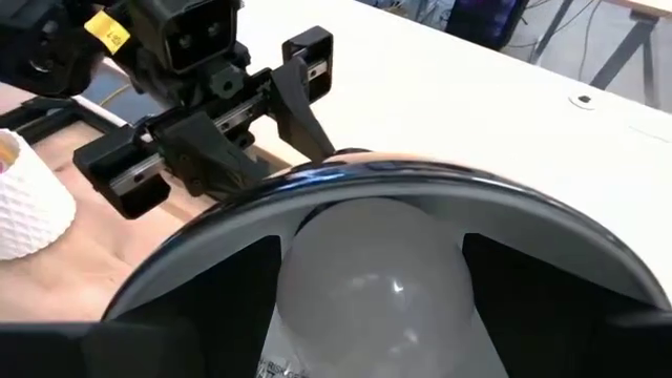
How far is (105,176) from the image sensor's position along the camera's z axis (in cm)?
18.1

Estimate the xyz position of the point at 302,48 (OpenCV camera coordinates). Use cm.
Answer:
(-2.7, -9.7, 23.4)

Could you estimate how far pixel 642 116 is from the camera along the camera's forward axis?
0.853 metres

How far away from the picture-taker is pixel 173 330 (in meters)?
0.052

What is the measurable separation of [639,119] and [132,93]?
1.166m

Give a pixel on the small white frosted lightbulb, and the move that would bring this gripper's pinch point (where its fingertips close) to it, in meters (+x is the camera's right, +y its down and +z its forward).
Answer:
(362, 276), offset (-0.005, 0.005, -0.016)

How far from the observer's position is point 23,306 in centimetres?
39.5

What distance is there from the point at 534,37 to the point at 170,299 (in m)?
3.272

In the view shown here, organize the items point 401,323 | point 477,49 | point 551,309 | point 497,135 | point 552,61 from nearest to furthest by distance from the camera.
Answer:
point 551,309
point 401,323
point 497,135
point 477,49
point 552,61

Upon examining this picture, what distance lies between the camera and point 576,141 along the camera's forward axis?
0.750 meters

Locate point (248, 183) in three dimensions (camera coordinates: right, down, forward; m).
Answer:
(-0.053, -0.004, 0.192)

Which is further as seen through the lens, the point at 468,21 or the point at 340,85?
the point at 468,21

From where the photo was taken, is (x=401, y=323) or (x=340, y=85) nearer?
(x=401, y=323)

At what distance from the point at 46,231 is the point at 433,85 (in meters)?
0.778

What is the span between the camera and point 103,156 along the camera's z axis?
0.176 meters

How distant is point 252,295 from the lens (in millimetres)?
81

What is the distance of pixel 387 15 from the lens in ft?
3.470
